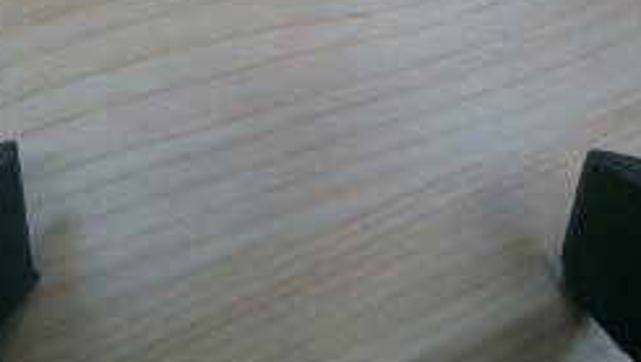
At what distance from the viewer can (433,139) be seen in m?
0.115

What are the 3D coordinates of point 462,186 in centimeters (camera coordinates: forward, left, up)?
(11.2, -2.6, -0.1)

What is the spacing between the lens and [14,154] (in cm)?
7.7

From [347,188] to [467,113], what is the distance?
3.0 centimetres

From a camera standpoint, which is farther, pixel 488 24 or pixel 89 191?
pixel 488 24

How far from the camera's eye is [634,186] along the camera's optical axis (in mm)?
81

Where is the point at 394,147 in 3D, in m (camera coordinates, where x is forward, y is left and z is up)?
(0.113, -0.014, 0.007)

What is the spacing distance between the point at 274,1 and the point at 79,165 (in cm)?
5.5

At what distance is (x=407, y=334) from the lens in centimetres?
10.0

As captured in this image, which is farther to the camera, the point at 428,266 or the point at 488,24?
the point at 488,24

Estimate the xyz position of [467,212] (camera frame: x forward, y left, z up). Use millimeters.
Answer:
(110, -27, -6)

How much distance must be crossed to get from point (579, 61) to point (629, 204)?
54mm

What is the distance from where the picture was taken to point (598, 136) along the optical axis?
0.393ft

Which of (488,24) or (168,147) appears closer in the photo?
(168,147)

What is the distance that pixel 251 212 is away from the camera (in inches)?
4.10

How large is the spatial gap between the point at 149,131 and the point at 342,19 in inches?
1.90

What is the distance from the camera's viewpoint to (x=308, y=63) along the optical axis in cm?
11.8

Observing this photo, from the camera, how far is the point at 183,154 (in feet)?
0.349

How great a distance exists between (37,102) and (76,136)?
12 millimetres

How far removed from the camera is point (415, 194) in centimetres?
11.0

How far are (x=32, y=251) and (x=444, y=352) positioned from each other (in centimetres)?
7.3
